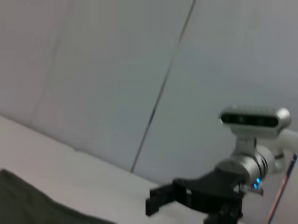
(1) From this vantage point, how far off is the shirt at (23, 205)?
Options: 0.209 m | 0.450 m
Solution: 0.450 m
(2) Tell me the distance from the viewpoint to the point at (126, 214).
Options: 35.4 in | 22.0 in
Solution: 22.0 in
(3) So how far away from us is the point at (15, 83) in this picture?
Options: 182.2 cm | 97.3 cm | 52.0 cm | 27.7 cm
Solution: 97.3 cm
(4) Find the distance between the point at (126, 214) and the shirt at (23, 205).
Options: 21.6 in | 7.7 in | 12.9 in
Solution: 7.7 in
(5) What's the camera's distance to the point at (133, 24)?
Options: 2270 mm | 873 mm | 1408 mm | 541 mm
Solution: 873 mm
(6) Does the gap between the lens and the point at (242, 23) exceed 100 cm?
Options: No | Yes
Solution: No
